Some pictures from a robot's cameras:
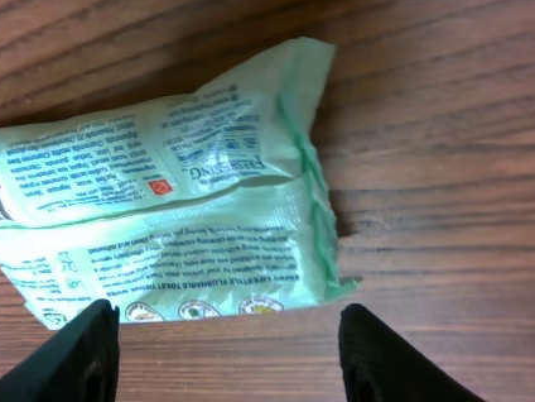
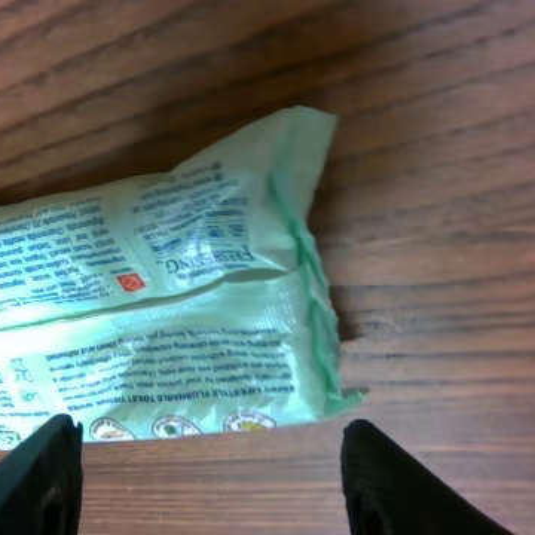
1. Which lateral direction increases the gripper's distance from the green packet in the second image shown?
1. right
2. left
1. right
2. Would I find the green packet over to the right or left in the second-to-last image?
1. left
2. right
1. left
